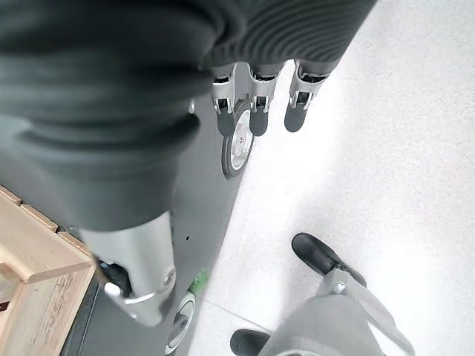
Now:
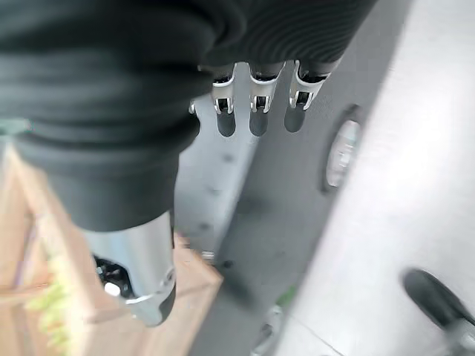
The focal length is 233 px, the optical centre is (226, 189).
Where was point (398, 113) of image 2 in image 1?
[279, 102]
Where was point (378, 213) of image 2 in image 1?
[271, 189]
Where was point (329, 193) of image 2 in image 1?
[230, 175]
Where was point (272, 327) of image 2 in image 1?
[187, 316]
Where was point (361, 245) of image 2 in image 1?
[260, 219]
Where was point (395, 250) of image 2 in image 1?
[285, 219]
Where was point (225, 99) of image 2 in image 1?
on the gripper
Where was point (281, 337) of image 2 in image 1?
[197, 324]
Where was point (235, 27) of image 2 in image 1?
on the gripper
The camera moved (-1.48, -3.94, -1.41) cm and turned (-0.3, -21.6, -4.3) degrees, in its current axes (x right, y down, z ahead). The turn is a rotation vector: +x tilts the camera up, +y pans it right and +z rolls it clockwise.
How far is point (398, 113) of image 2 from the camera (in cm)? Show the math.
Match in image 1: (279, 102)
Lens distortion: small
Corrected for the turn = (279, 102) rotated by (0.3, 21.6, 4.3) degrees = (394, 93)
Shift in y = 93 - 113 = -20 px
Pixels from centre = 93 - 189 = -96 px
Depth = (focal length × move down - pixels from centre × move ahead) / shift = (233 × (-3.94) - (-96) × (-1.41)) / (-20) = (-918.02 - 135.36) / (-20) = -1053.38 / (-20) = 52.7 cm
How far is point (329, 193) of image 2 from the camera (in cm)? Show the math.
Match in image 1: (230, 175)
Lens distortion: small
Corrected for the turn = (230, 175) rotated by (0.3, 21.6, 4.3) degrees = (324, 176)
Shift in y = 176 - 193 = -17 px
Pixels from centre = 176 - 189 = -13 px
Depth = (focal length × move down - pixels from centre × move ahead) / shift = (233 × (-3.94) - (-13) × (-1.41)) / (-17) = (-918.02 - 18.33) / (-17) = -936.35 / (-17) = 55.1 cm
